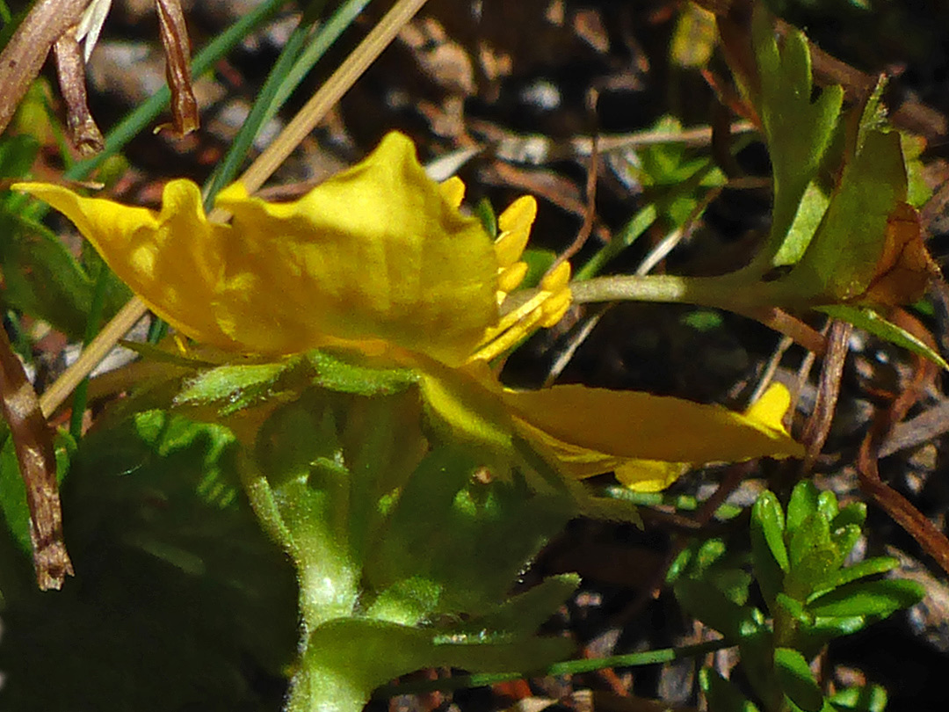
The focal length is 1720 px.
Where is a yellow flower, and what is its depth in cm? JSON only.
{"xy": [401, 309], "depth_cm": 4.2}
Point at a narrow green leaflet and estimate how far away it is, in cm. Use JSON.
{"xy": [793, 132], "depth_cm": 5.1}
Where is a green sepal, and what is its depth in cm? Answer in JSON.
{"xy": [357, 376], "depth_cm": 4.3}
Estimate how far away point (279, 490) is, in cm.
4.5
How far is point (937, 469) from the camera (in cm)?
6.6
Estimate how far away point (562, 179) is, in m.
0.07
